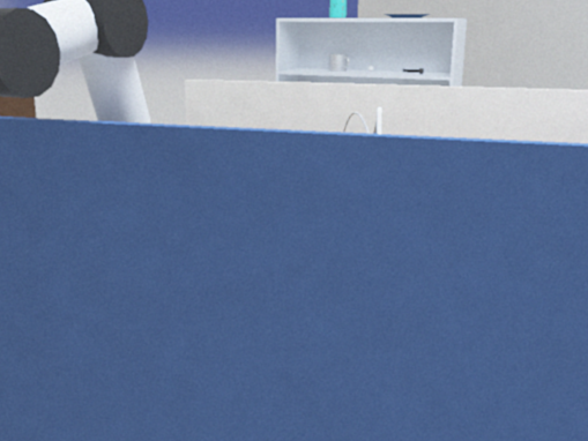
Operator: Check whether the distance from the camera to pixel (x=412, y=170) exceeds 10 inches.
Robot: yes
Operator: what is distance between pixel (x=527, y=117) and pixel (x=128, y=4)
Round it.
Robot: 48 inches
Operator: Any idea how far pixel (x=75, y=9) is from pixel (x=440, y=391)? Round it.
Robot: 28 inches
Operator: How far apart are pixel (x=412, y=170) and pixel (x=62, y=38) in real space, point to point? Round it.
Robot: 19 inches
Operator: Looking at this photo, what's the depth of pixel (x=75, y=9)? Round it.
Robot: 32 inches
Operator: Give the depth of pixel (x=128, y=4) relative to the camera. Round it.
Robot: 35 inches
